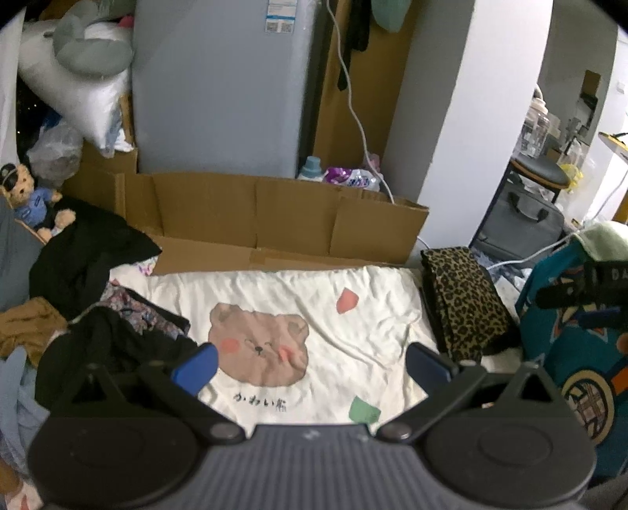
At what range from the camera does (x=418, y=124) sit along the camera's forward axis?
2.255ft

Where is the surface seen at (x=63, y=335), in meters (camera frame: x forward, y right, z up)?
(0.403, -0.479, -0.115)

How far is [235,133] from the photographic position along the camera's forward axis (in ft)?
2.175

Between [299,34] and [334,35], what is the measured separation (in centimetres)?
24.1

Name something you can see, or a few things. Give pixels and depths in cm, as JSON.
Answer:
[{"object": "cream bear-print sheet", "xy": [353, 345], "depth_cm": 61.9}]

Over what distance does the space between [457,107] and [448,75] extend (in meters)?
0.087

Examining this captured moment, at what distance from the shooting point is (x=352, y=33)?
2.089 feet

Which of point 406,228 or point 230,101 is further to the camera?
point 406,228

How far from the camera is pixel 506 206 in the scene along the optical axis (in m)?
0.867

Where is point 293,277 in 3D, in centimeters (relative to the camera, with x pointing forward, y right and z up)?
(74.3, -4.5, -0.4)

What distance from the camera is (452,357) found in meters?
0.589

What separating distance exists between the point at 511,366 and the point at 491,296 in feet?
0.649

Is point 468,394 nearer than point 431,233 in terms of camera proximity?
Yes

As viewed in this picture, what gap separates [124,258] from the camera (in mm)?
640

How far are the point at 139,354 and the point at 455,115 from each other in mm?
852

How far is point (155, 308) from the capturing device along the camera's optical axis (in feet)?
1.932

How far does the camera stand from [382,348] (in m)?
0.625

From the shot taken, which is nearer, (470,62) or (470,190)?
(470,62)
